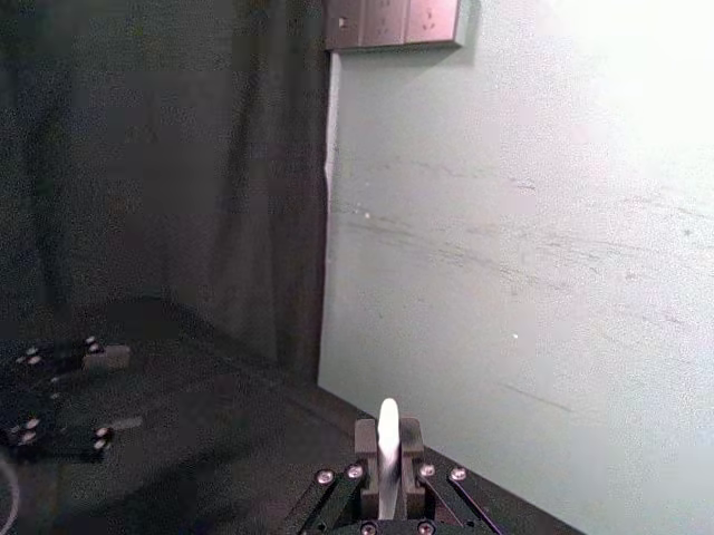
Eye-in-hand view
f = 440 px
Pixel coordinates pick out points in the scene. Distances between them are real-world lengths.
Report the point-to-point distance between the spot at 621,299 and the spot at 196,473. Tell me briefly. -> Looks like 58.4cm.
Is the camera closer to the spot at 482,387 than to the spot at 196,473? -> Nope
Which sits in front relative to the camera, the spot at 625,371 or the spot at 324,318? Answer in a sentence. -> The spot at 625,371 is in front.
